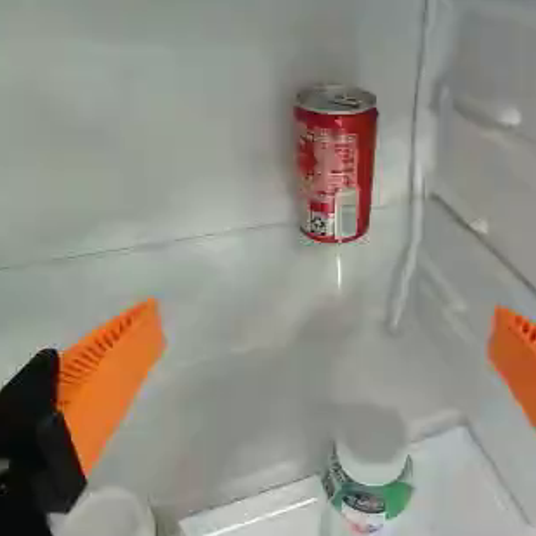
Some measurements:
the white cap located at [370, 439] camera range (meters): 0.225
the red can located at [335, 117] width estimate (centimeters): 5.2
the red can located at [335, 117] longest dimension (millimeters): 110
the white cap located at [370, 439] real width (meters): 0.038
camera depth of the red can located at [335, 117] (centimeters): 25.9
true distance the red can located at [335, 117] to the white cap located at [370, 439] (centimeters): 18.7
